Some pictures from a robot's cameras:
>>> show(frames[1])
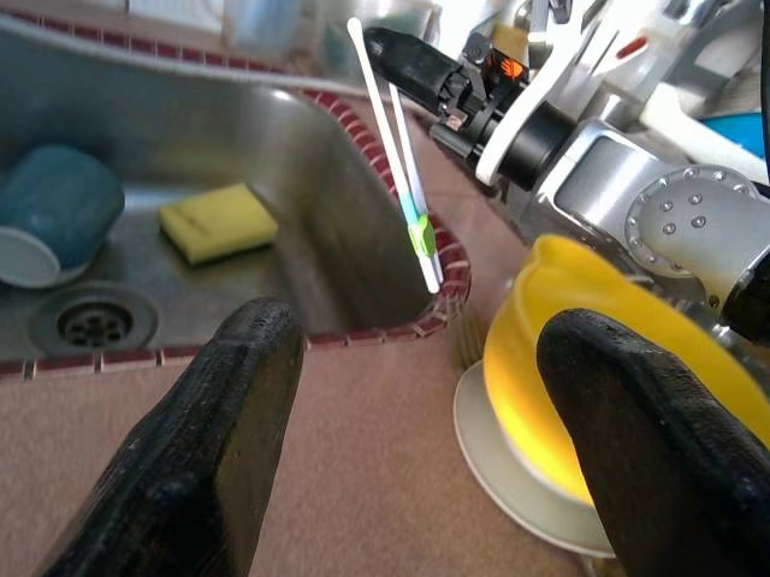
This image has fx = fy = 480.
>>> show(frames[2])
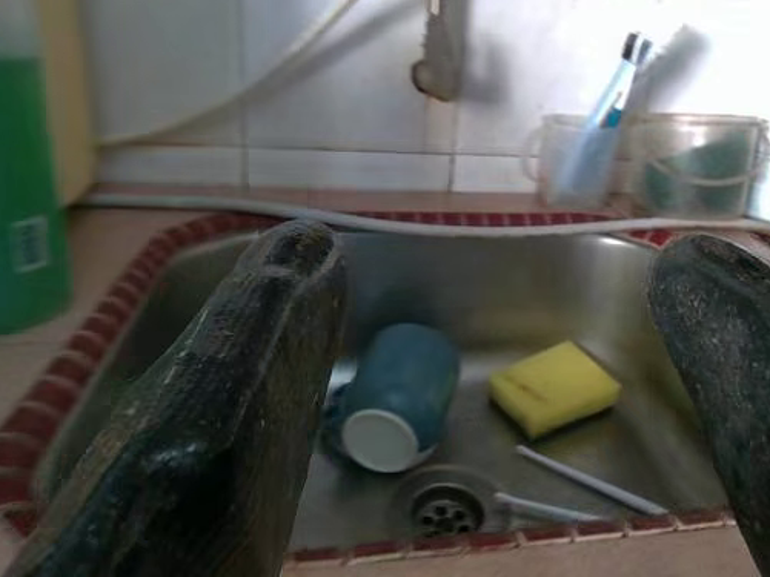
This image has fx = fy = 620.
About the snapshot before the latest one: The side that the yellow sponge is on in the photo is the left.
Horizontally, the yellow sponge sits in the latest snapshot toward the right.
